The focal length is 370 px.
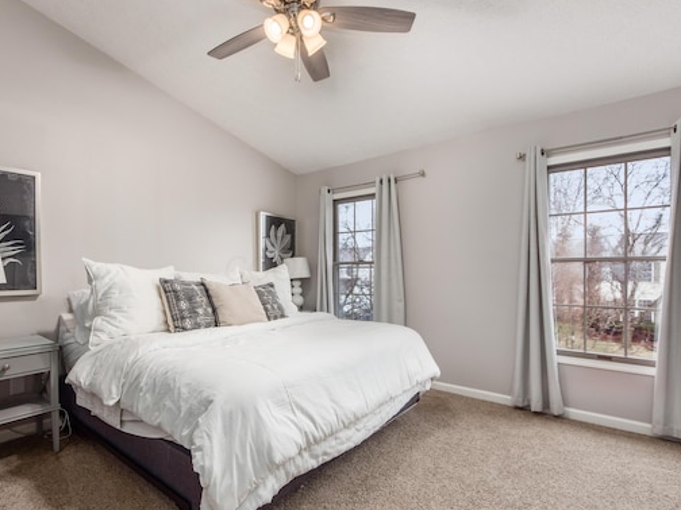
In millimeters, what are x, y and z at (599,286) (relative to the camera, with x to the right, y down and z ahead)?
(1935, 248, 2968)

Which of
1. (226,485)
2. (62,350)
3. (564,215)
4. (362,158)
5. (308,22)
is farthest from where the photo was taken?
(362,158)

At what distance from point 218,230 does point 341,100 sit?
1.71 m

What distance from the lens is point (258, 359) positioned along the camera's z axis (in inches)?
67.7

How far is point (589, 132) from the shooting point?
2.92 metres

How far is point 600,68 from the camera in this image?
8.39ft

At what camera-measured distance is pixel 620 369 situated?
2.77 m

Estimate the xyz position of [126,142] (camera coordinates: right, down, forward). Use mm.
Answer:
(-1793, -936, 2981)

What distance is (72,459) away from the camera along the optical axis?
2050 millimetres

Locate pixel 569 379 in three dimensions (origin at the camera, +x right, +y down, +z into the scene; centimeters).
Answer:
(173, 96, 295)

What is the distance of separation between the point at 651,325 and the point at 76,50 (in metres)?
4.67

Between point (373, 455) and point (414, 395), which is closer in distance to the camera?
point (373, 455)

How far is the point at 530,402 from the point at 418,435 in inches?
42.0

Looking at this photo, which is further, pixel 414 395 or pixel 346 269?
pixel 346 269

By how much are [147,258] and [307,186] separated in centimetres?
210

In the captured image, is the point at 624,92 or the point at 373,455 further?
the point at 624,92

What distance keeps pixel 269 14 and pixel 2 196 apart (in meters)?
2.13

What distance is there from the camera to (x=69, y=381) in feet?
6.71

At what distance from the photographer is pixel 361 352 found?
2101 millimetres

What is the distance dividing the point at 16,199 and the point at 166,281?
3.71ft

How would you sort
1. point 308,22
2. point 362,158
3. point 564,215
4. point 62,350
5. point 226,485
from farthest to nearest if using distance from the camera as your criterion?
point 362,158
point 564,215
point 62,350
point 308,22
point 226,485

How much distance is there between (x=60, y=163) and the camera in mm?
2573

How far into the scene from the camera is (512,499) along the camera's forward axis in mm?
1856
